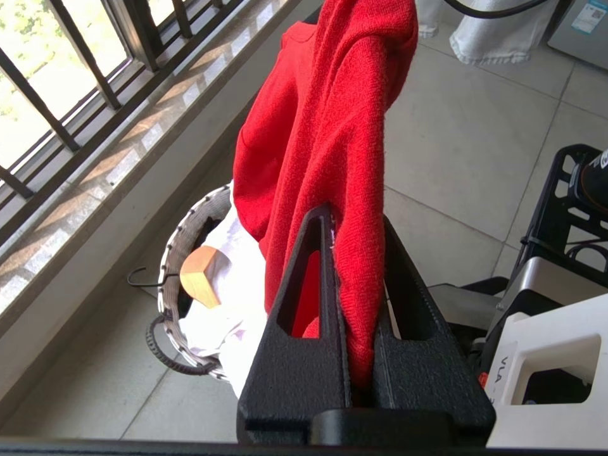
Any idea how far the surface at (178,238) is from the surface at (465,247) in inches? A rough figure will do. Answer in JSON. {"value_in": 30}
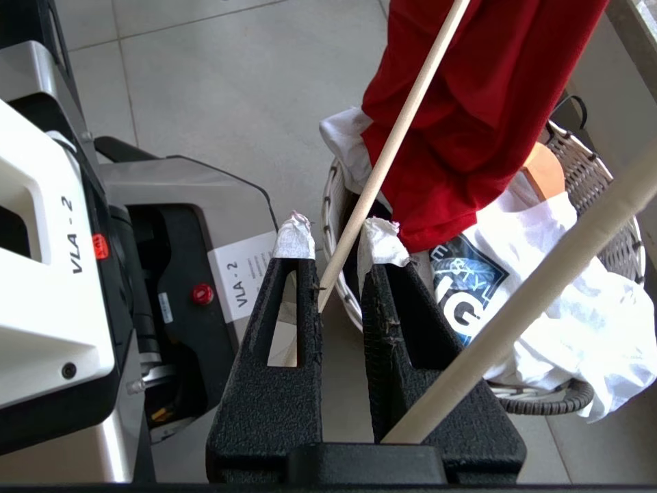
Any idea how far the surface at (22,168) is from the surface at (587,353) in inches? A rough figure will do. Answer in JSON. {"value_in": 20}
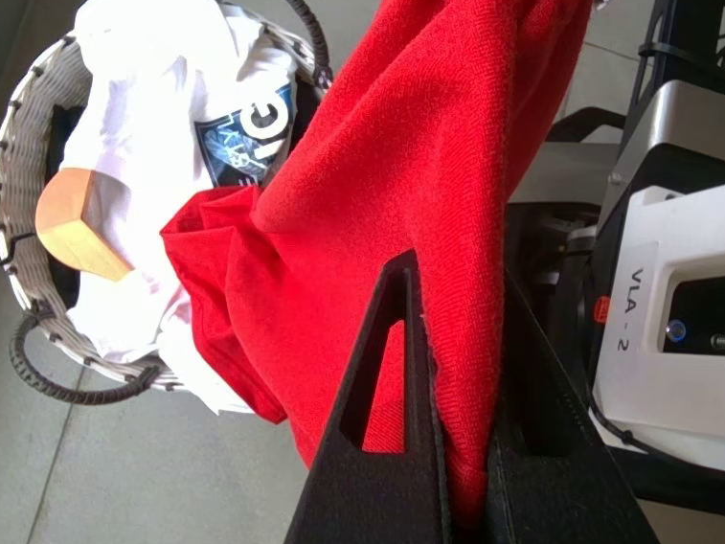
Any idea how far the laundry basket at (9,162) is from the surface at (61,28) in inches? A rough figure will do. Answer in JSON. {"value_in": 18}
